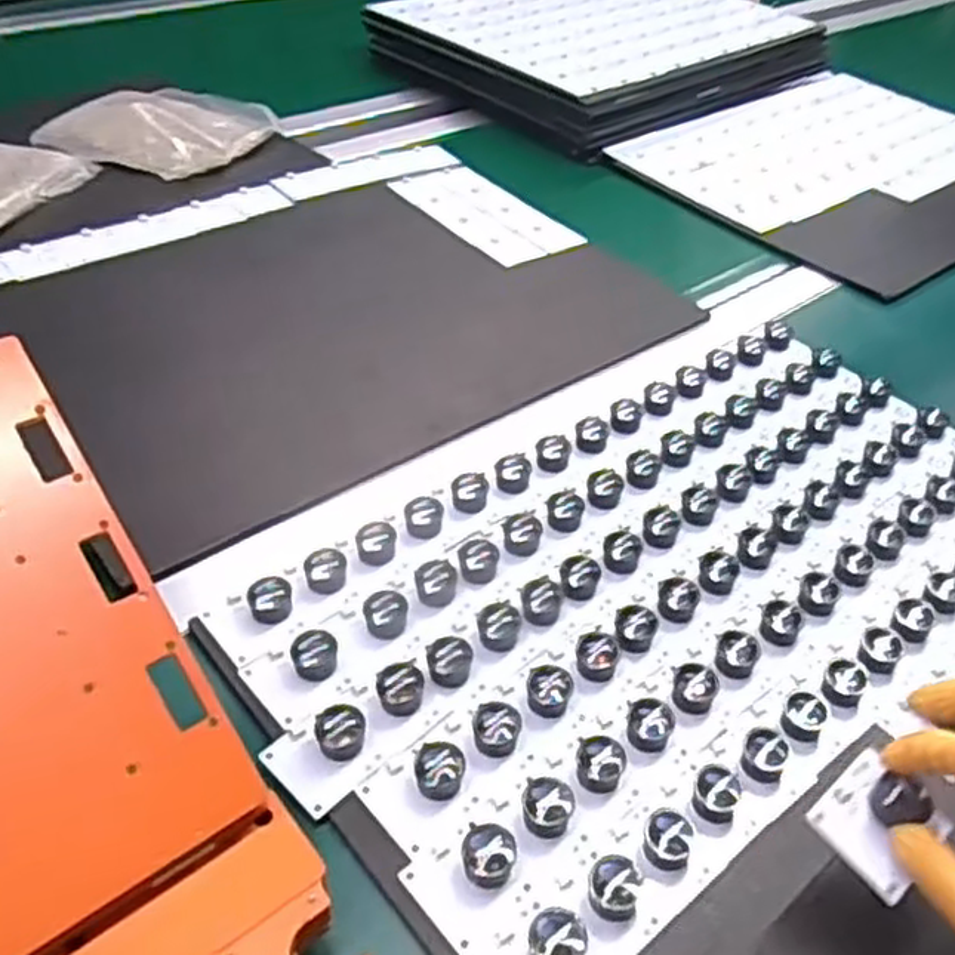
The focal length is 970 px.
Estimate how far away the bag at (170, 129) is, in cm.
92.4
